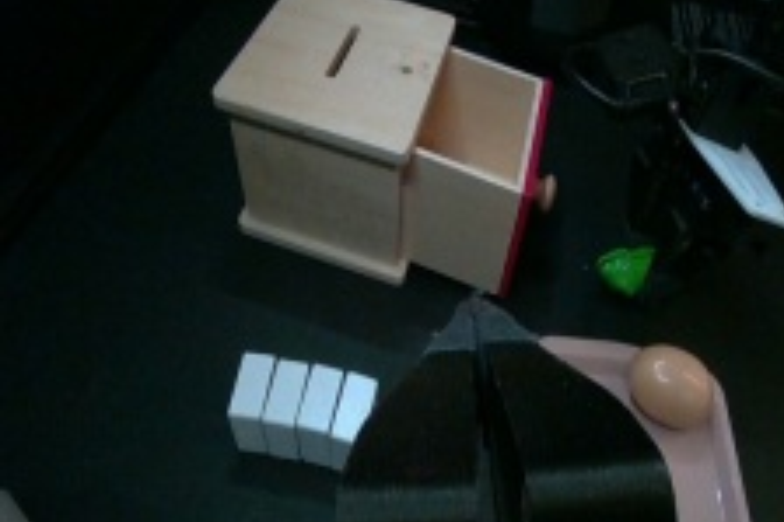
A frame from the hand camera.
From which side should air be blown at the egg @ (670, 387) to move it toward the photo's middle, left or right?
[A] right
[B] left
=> A
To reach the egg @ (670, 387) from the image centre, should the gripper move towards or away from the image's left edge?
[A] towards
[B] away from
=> B
